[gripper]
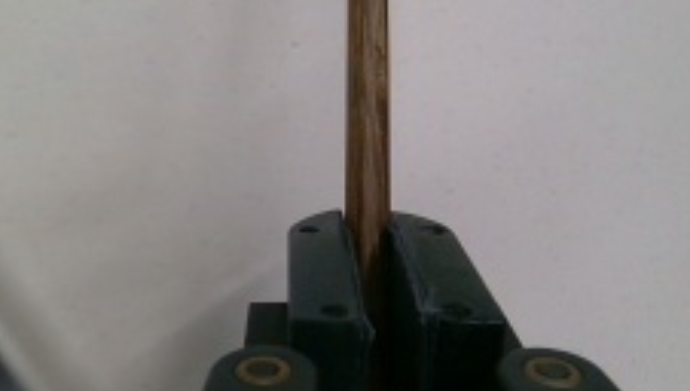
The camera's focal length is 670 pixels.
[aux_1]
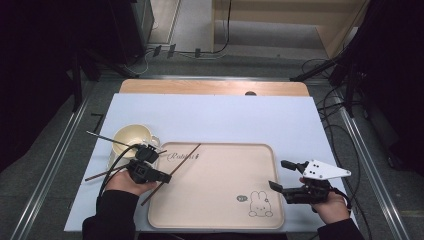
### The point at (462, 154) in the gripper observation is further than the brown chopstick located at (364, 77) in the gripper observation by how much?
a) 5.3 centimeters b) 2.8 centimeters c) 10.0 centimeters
a

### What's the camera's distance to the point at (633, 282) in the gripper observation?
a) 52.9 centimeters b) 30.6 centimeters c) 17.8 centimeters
c

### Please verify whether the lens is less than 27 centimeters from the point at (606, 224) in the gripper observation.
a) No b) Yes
b

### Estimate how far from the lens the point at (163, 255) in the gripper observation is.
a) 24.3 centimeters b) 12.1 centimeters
b

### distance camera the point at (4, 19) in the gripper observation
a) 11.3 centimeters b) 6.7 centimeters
a

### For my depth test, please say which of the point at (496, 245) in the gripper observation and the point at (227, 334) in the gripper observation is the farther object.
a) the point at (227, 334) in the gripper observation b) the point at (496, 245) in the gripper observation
b

